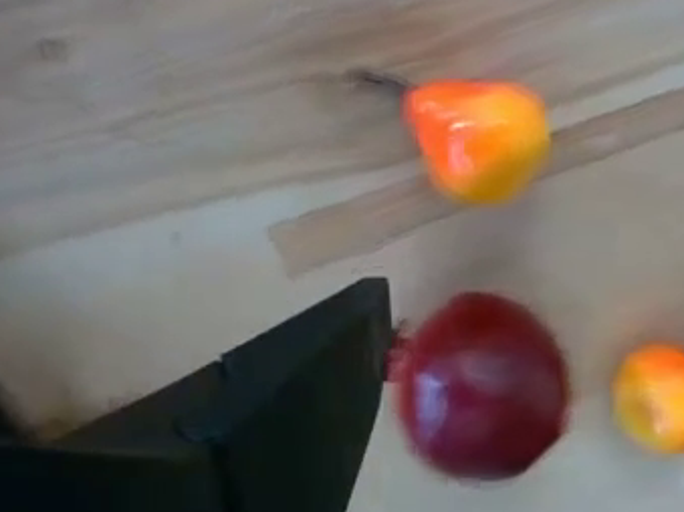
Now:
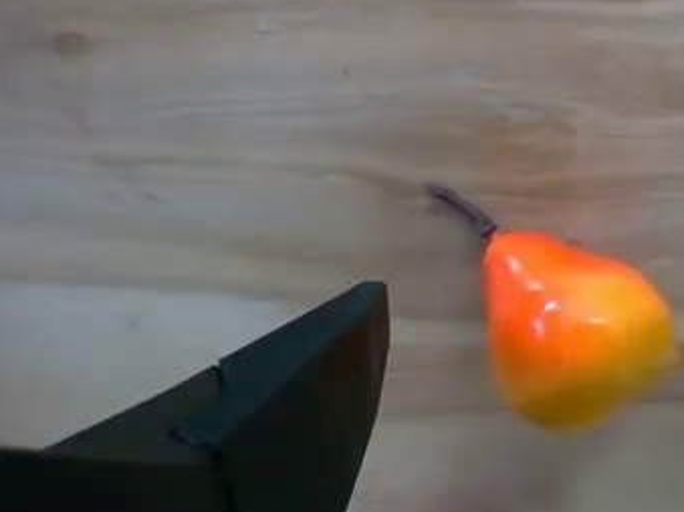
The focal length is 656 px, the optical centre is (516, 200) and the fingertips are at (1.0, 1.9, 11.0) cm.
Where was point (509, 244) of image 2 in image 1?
[421, 95]
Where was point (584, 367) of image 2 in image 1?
[496, 155]
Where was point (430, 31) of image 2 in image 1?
out of view
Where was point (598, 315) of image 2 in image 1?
[494, 119]
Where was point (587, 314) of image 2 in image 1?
[487, 121]
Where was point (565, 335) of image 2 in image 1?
[476, 144]
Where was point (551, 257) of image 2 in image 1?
[453, 94]
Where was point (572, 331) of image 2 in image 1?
[480, 140]
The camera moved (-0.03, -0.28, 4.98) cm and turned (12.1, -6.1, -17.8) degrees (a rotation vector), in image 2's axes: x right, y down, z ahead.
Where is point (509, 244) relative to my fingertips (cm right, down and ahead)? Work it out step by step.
Match in image 1: (421, 95)
Lens distortion: small, but the shift is too small to rely on once the turn is undone
Estimated depth ~ 11.4 cm
Right of the camera = (x - centre x) * depth / focal length = (509 - 516) * 11.4 / 656 = -0.1 cm
Down from the camera = (y - centre y) * depth / focal length = (244 - 200) * 11.4 / 656 = 0.8 cm
Offset = (right, down, depth) - fingertips = (-0.1, 0.8, 11.4) - (1.0, 1.9, 11.0) = (-1.1, -1.1, 0.4) cm
Between the fingers? maybe
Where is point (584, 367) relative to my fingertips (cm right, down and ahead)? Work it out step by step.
Match in image 1: (496, 155)
Lens distortion: small
Without the rotation = (496, 155) rotated by (-12.1, 6.1, 17.8) degrees = (558, 299)
Disparity in y = 299 - 367 = -68 px
Pixels from centre = 299 - 200 = 99 px
Depth = (focal length * move down - pixels from centre * move ahead) / disparity = (656 * (-0.28) - 99 * 4.98) / (-68) = (-183.68 - 493.02) / (-68) = -676.7 / (-68) = 10.0 cm
Right of the camera = (x - centre x) * depth / focal length = (584 - 516) * 10.0 / 656 = 1.0 cm
Down from the camera = (y - centre y) * depth / focal length = (367 - 200) * 10.0 / 656 = 2.5 cm
Offset = (right, down, depth) - fingertips = (1.0, 2.5, 10.0) - (1.0, 1.9, 11.0) = (0.0, 0.6, -1.0) cm
Between the fingers? yes
